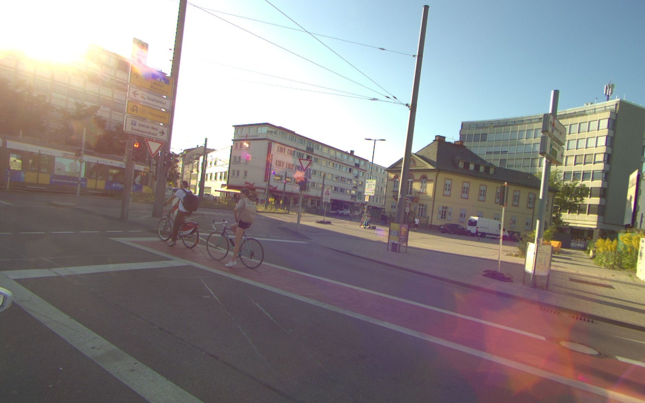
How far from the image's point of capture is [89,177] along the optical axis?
83.9 feet

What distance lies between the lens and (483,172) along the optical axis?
54.6 meters

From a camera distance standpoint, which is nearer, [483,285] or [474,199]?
[483,285]

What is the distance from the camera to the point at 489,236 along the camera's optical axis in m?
43.7

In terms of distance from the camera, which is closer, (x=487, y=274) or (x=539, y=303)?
(x=539, y=303)

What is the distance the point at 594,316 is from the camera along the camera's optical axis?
7.49m

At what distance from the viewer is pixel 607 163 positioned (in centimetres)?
6385

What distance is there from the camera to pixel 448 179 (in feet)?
168

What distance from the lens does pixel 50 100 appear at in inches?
1739

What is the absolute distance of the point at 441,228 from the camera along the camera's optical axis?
4198 centimetres

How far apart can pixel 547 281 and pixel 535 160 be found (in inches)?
3017

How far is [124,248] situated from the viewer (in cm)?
791

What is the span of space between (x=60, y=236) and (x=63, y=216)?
483cm

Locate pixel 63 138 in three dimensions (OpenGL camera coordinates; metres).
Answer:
(-35.80, 9.60, -45.66)

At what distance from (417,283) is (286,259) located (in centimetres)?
370

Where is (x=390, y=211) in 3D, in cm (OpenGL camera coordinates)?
(1077, -11, -5322)

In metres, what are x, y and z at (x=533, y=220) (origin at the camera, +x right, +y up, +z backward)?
(34.41, -1.63, -54.50)

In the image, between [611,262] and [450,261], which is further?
[611,262]

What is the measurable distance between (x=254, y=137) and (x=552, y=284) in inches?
2458

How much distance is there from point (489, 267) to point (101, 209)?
18.4 metres

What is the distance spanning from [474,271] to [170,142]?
15034 mm

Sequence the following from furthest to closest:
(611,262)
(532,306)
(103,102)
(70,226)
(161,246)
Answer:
(103,102), (611,262), (70,226), (161,246), (532,306)

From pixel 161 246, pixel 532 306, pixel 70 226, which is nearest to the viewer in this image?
pixel 532 306
